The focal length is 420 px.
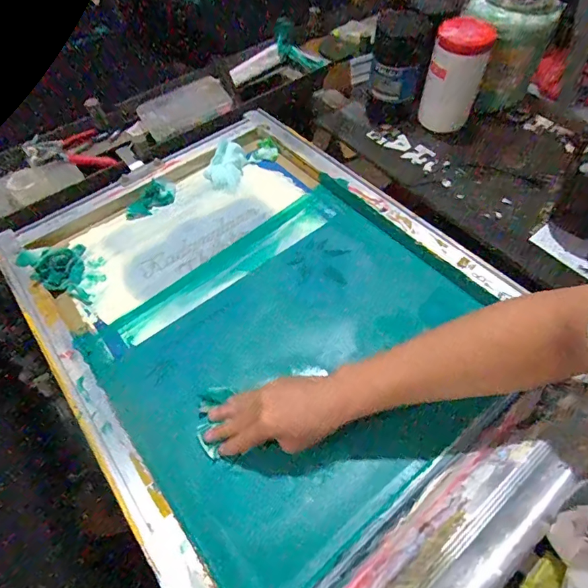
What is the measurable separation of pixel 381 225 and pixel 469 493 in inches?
15.22

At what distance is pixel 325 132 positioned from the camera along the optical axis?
2.980ft

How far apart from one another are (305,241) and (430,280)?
0.202 metres

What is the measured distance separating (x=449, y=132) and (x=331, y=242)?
0.369 metres

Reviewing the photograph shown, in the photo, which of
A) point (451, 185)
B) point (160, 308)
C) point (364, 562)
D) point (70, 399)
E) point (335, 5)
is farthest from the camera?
point (335, 5)

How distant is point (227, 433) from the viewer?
0.463 meters

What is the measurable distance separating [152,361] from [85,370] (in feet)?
0.261

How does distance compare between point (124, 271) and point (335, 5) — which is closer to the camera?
point (124, 271)

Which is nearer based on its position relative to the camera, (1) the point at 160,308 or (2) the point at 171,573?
(2) the point at 171,573

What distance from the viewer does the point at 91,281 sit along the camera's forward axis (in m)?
0.643

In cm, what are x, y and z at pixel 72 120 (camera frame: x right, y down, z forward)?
(-43.0, -33.6, 82.3)

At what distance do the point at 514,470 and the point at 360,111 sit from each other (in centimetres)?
69.4

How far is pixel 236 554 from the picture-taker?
16.76 inches

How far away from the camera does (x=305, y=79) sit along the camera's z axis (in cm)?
98.6

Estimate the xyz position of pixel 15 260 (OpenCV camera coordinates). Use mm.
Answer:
(-421, -50, 639)

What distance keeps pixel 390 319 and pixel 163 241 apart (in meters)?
0.380

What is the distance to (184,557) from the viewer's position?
1.321ft

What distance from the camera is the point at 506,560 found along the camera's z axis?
1.135ft

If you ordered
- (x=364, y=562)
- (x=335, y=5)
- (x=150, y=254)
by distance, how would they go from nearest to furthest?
1. (x=364, y=562)
2. (x=150, y=254)
3. (x=335, y=5)

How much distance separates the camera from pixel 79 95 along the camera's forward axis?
2.672 feet

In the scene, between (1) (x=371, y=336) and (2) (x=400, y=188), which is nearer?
(1) (x=371, y=336)

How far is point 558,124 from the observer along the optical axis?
78.4 cm

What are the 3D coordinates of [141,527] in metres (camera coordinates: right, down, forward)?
(-0.151, 0.232, 0.420)
